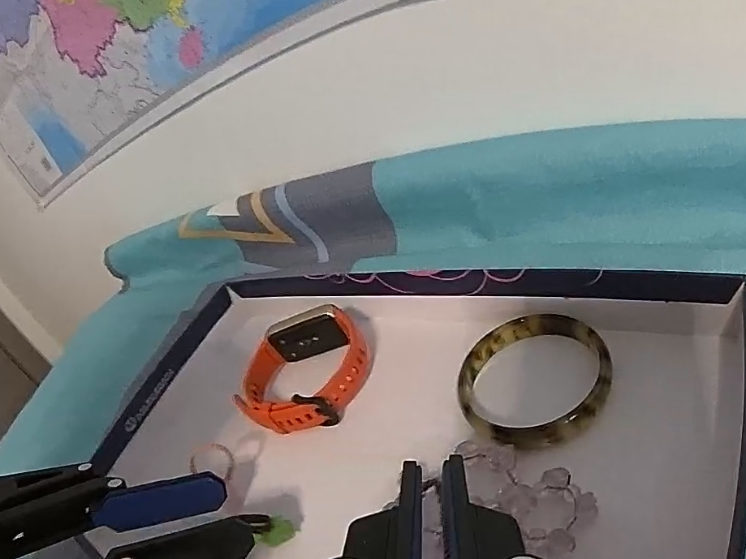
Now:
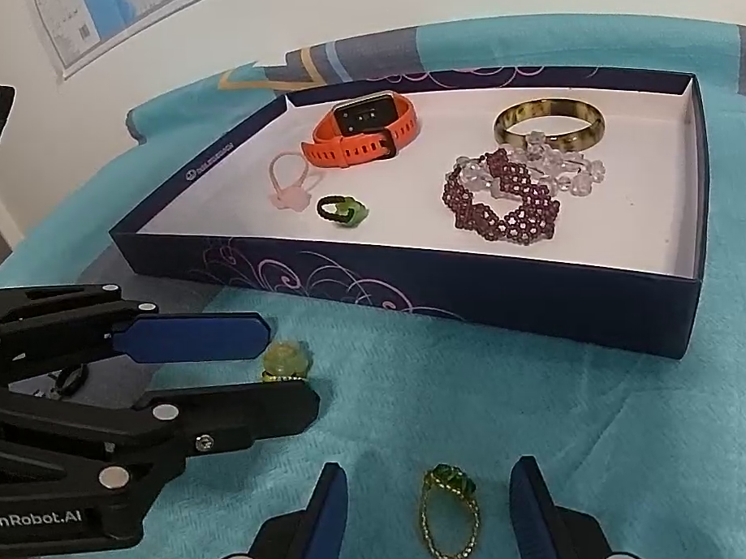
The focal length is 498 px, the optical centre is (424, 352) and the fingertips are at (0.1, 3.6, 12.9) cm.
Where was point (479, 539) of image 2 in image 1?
out of view
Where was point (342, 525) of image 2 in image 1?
out of view
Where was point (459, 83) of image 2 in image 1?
[416, 289]
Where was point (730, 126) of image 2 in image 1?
out of view
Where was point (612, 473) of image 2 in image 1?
out of view
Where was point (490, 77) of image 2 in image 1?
[454, 283]
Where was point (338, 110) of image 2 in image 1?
[274, 336]
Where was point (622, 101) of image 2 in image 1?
[637, 315]
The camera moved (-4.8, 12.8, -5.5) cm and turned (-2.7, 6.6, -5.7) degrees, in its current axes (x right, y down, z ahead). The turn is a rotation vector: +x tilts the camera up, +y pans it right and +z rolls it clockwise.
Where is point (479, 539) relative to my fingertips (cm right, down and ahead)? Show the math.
Same point in image 1: out of view, so can't triangulate
Depth ≈ 11.9 cm
Right of the camera ≈ 1.4 cm
Down from the camera ≈ 4.7 cm
Offset = (right, down, depth) − fingertips = (1.4, 4.7, 11.9) − (0.1, 3.6, 12.9) = (1.3, 1.1, -1.0) cm
Would the fingertips close on that exact spot? yes
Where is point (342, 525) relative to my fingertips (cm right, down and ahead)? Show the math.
Same point in image 1: out of view, so can't triangulate
Depth ≈ 11.2 cm
Right of the camera ≈ -2.0 cm
Down from the camera ≈ 4.1 cm
Offset = (right, down, depth) − fingertips = (-2.0, 4.1, 11.2) − (0.1, 3.6, 12.9) = (-2.1, 0.5, -1.7) cm
Would the fingertips close on that exact spot? maybe
